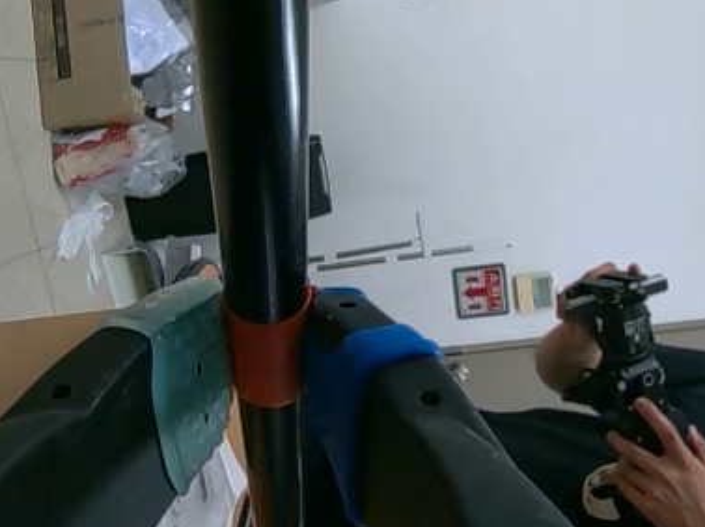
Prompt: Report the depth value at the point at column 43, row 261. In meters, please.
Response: 1.696 m.

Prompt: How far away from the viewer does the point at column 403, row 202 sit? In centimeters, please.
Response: 225.6 cm.

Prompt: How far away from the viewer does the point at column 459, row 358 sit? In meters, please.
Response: 2.354 m.

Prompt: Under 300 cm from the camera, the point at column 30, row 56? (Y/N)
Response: Y.

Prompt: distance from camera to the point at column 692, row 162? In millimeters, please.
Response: 2131 mm.

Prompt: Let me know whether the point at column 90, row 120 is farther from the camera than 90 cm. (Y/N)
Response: Y.

